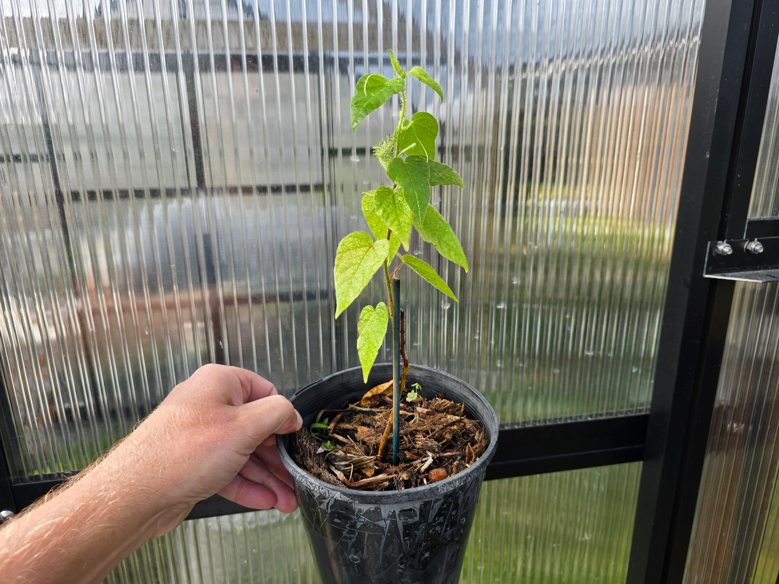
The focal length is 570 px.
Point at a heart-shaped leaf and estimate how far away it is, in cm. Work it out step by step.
Location: (356, 266)
Opposite edges: (335, 317), (370, 236)
Size in pixels = √((370 - 335)² + (317 - 236)²) = 88 px
Actual size ≈ 6.6 cm
Distance = focal length · actual size / size in pixels = 570 · 6.6 / 88 = 42.8 cm
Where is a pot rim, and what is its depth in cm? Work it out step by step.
Location: (404, 492)
Opposite edges: (281, 459), (496, 443)
Size in pixels = √((496 - 281)² + (459 - 443)²) = 216 px
Actual size ≈ 16.8 cm
Distance = focal length · actual size / size in pixels = 570 · 16.8 / 216 = 44.3 cm
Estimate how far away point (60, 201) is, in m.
0.606
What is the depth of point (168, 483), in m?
0.493
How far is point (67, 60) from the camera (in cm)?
57.6
